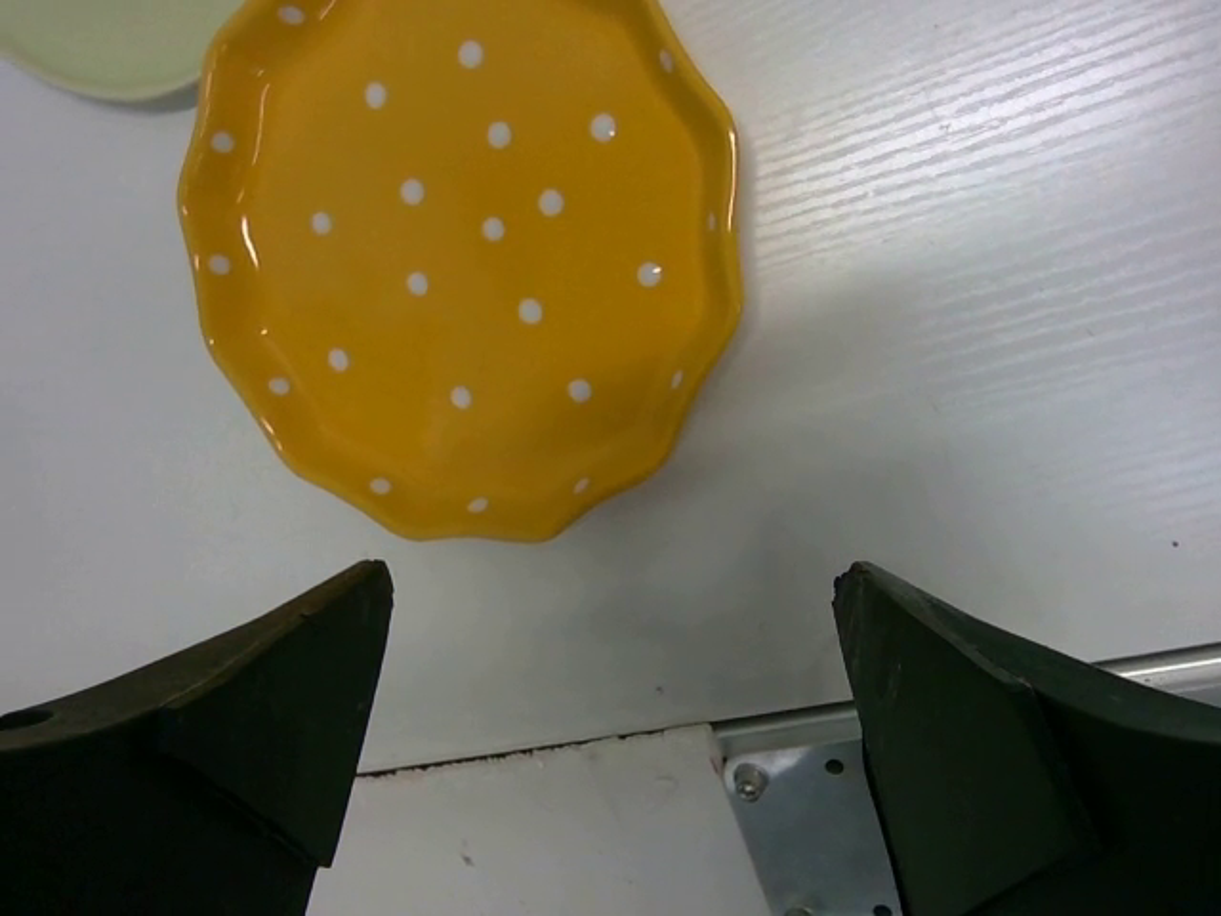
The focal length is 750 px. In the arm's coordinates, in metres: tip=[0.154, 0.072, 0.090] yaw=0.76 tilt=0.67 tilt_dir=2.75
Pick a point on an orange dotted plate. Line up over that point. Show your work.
Orange dotted plate: at (455, 208)
Going straight down, the gripper lands at: (711, 456)
Offset right in the picture ≈ -0.083 m
Offset up in the picture ≈ 0.079 m
Picture right, in the arm's axes = (cos(yaw), sin(yaw)) = (cos(0.76), sin(0.76)) = (0.725, 0.689)
Picture up, in the arm's axes = (-sin(yaw), cos(yaw)) = (-0.689, 0.725)
Move = offset right × picture right + offset up × picture up = -0.083 × (0.725, 0.689) + 0.079 × (-0.689, 0.725) = (-0.115, 0.000) m
Goal = tip + move = (0.154, 0.072) + (-0.115, 0.000) = (0.039, 0.072) m
Distance to move = √((-0.115)² + 0.000²) = 0.115 m
Lined up already (within 0.02 m)? 0.115 ≥ 0.02, so no
